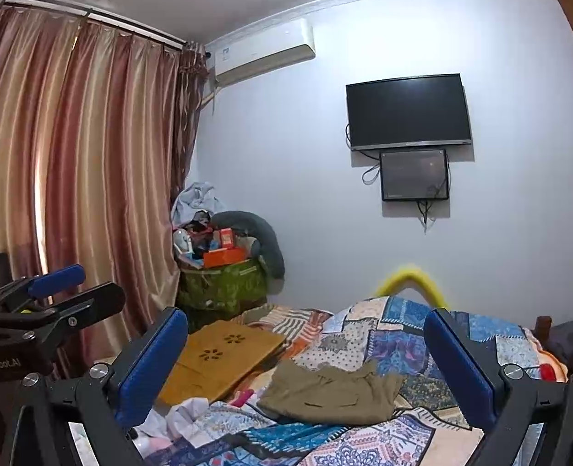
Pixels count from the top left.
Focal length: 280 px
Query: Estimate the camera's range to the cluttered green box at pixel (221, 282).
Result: ~1.66 metres
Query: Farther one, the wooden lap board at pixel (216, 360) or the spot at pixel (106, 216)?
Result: the spot at pixel (106, 216)
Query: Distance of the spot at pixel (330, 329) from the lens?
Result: ~0.90 metres
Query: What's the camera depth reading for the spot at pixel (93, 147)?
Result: ~1.38 metres
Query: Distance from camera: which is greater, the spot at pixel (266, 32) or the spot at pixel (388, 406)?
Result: the spot at pixel (266, 32)
